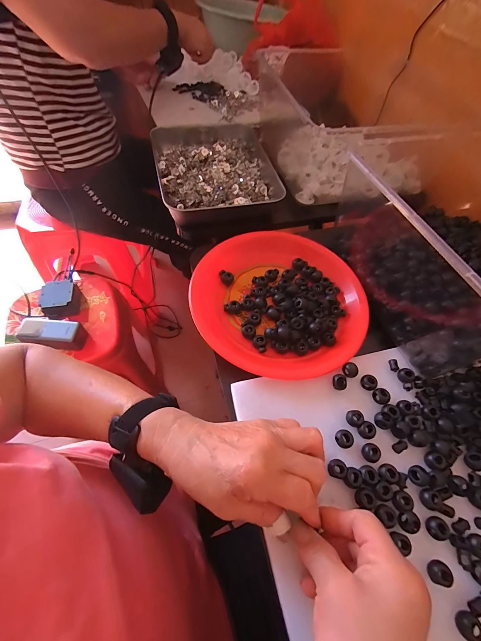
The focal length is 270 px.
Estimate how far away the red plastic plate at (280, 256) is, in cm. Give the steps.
Endpoints: (188, 307), (369, 307)
Physical size: about 24.3 cm
Size in the image = 369 - 188 = 181 px
Depth = focal length * physical size / size in the image = 270 * 24.3 / 181 = 36.2 cm
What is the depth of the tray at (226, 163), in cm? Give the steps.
Endpoints: (157, 174), (277, 174)
Physical size: about 21.8 cm
Size in the image = 277 - 157 = 120 px
Depth = focal length * physical size / size in the image = 270 * 21.8 / 120 = 49.0 cm
